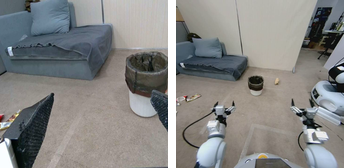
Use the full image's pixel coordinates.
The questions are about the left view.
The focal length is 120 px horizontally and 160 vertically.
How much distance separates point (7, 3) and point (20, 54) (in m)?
0.740

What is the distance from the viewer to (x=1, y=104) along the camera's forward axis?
1.150m

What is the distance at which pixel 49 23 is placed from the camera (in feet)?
5.417

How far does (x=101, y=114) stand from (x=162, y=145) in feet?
1.284

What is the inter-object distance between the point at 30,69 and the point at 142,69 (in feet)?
4.324

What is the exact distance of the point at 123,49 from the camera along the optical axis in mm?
1693

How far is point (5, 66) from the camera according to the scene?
177.5 centimetres

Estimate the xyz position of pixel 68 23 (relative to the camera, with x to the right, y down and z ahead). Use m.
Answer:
(-0.199, -0.601, 1.624)

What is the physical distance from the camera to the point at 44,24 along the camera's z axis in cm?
168.8

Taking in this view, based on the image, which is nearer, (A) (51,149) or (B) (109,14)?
(A) (51,149)

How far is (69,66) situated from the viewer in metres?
1.263

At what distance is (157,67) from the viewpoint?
29.57 inches

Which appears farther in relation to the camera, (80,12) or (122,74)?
(80,12)

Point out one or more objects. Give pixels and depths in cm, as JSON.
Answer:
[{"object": "bin", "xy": [146, 81], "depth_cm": 63.5}]

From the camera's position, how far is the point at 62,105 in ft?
3.203

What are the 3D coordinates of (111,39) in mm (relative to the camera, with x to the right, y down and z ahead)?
(358, -434, 1560)

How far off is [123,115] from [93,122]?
0.204 metres

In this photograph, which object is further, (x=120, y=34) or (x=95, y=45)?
(x=120, y=34)
